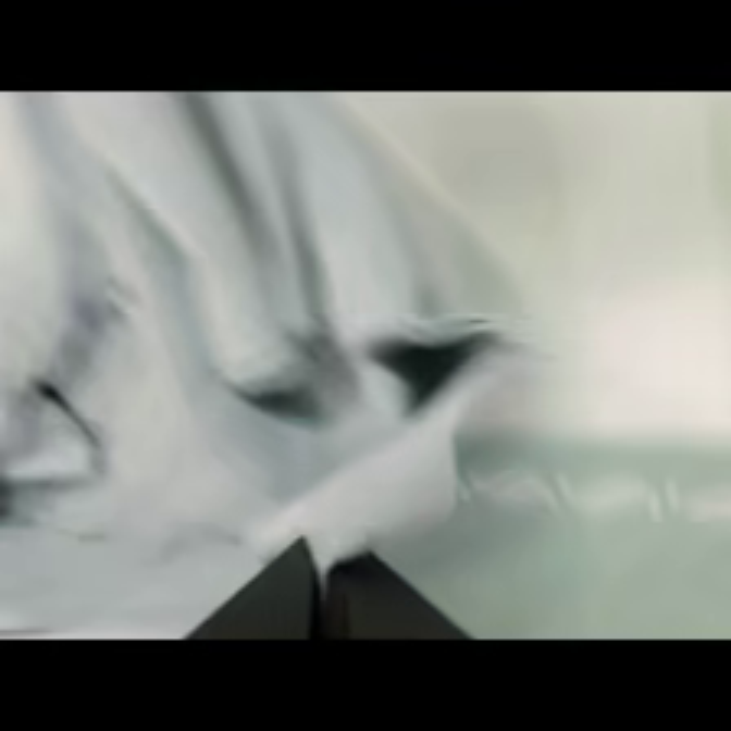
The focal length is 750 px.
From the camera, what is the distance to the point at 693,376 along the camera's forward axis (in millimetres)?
211

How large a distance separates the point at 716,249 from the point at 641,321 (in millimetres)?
27

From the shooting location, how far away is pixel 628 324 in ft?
0.71

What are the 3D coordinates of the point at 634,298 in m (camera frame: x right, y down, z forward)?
(0.091, -0.031, 0.214)

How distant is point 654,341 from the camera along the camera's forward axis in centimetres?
21.5

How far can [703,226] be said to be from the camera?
196 millimetres

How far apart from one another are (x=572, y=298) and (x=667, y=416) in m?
0.04

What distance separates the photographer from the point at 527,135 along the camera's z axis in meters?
0.21

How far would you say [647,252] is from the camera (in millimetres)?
207

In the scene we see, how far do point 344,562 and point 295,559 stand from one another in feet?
0.04

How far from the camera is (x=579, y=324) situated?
0.23 m

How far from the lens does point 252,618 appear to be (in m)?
0.14

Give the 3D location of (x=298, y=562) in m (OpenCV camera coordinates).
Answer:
(-0.004, 0.036, 0.170)

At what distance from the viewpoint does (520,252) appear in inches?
9.05

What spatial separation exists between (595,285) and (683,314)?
2.5 centimetres

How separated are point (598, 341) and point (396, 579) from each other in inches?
4.30

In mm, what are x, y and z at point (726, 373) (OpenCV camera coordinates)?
(112, -9, 206)

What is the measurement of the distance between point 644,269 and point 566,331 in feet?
0.10
